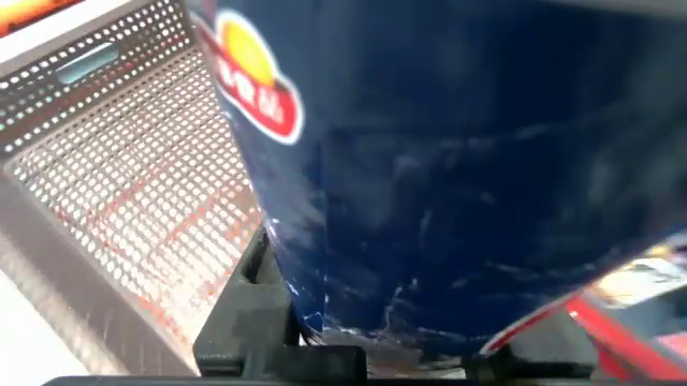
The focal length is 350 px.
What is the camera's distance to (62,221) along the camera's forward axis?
1.145 ft

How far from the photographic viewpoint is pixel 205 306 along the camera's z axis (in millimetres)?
333

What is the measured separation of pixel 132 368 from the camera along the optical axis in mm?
294

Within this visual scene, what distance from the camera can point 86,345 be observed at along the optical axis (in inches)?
11.76

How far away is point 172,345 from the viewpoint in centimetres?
30.6

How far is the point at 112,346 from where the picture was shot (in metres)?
0.300

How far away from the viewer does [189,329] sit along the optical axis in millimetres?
315
